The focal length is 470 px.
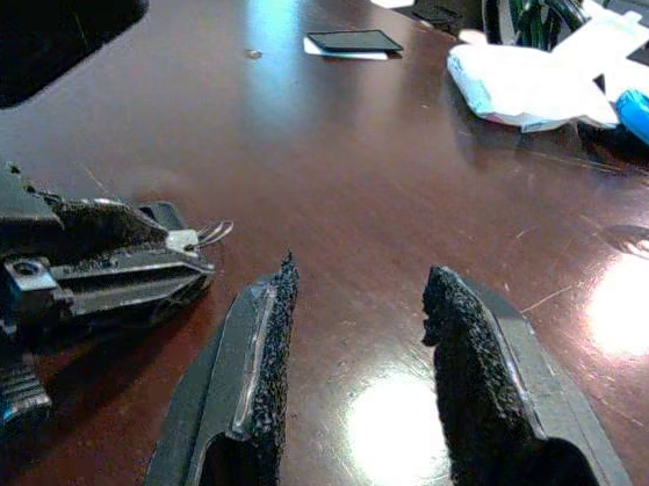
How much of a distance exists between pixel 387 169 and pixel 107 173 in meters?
0.162

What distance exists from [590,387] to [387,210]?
0.125 metres

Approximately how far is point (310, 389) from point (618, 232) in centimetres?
20.5

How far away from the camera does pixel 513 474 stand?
2.83 inches

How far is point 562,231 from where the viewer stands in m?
0.261

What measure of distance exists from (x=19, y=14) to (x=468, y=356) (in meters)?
0.138

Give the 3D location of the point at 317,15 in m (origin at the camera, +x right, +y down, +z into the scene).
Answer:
(-0.008, -0.266, 0.540)

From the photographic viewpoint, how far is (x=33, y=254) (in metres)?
0.122

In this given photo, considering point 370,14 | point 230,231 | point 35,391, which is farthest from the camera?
point 370,14

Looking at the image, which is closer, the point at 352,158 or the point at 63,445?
the point at 63,445

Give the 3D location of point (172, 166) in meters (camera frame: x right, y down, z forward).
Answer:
(-0.087, -0.044, 0.266)

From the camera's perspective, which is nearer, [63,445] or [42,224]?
[42,224]

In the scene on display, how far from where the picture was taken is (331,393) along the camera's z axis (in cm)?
17.0

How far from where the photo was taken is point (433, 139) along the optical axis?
1.089 feet

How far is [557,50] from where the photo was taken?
0.396 meters

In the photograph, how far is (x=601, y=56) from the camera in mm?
353

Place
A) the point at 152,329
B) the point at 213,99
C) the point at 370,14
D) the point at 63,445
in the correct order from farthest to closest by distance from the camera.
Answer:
the point at 370,14 > the point at 213,99 > the point at 152,329 > the point at 63,445

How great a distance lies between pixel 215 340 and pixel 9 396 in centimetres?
6.1

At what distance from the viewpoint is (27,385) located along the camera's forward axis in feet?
0.371

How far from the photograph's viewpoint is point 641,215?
0.927 feet

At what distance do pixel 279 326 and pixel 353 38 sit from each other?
17.70 inches

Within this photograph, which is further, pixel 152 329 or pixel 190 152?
pixel 190 152

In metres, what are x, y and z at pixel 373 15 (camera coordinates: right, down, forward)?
(0.059, -0.278, 0.565)
